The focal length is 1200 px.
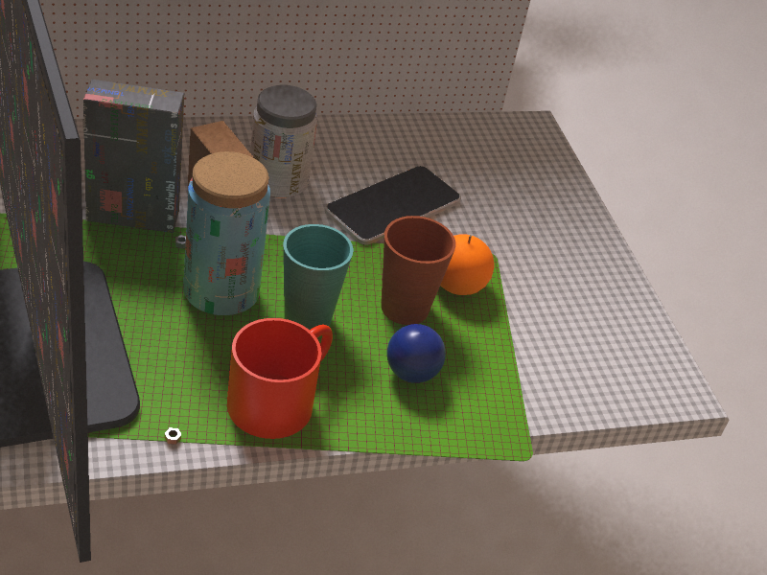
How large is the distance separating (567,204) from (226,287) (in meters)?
0.461

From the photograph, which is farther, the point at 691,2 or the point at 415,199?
the point at 691,2

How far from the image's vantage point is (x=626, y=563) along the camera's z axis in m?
1.999

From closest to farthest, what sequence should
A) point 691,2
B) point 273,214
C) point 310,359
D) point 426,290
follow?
point 310,359 < point 426,290 < point 273,214 < point 691,2

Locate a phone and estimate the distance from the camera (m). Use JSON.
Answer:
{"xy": [391, 203], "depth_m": 1.356}

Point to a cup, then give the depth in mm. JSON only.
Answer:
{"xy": [310, 284], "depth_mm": 1136}

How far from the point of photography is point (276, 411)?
1.064 m

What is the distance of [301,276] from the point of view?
3.713 ft

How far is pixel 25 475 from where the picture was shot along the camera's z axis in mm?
1020

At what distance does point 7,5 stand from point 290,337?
0.413m

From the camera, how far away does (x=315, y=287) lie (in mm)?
1138

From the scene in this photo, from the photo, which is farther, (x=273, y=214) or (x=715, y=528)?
(x=715, y=528)

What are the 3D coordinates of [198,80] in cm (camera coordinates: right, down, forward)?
(-24.6, -27.6, 159.5)

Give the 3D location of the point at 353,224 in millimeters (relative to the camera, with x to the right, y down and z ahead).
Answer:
(-33, -69, 1318)

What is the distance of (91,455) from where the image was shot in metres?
1.046

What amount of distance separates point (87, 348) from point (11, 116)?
0.288 metres

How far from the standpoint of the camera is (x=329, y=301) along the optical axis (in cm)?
116.2

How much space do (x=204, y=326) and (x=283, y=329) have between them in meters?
0.116

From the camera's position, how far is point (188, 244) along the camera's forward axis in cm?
115.3
